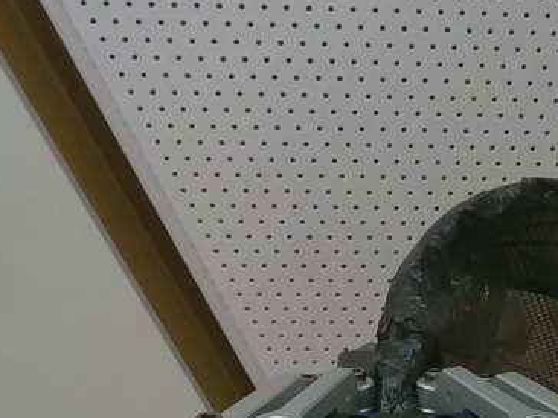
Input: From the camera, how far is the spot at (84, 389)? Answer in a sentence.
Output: The camera sees the spot at (84, 389) at a depth of 666 mm.
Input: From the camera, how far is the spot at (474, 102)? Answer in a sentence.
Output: The camera sees the spot at (474, 102) at a depth of 517 mm.
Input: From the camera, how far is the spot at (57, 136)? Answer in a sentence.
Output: The camera sees the spot at (57, 136) at a depth of 614 mm.
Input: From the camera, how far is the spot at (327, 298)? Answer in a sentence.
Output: The camera sees the spot at (327, 298) at a depth of 572 mm.
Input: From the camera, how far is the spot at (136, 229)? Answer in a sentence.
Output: The camera sees the spot at (136, 229) at a depth of 639 mm.
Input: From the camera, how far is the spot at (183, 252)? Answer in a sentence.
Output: The camera sees the spot at (183, 252) at a depth of 588 mm.
